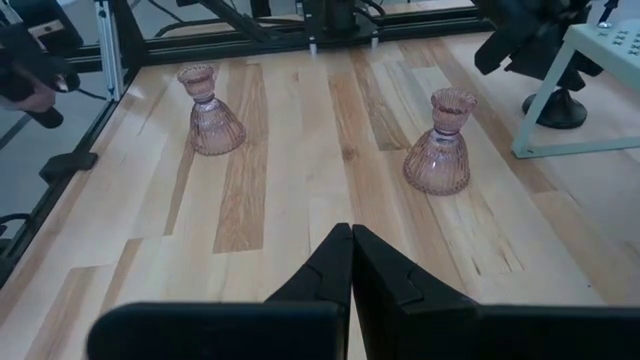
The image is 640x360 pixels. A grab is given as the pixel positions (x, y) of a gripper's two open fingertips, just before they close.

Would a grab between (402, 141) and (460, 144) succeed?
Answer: No

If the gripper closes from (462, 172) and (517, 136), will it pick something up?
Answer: No

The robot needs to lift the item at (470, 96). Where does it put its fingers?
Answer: [[412, 133], [478, 115]]

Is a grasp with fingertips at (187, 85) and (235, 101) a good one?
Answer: Yes

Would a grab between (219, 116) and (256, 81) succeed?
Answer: No

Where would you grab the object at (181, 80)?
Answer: [[179, 108], [231, 93]]

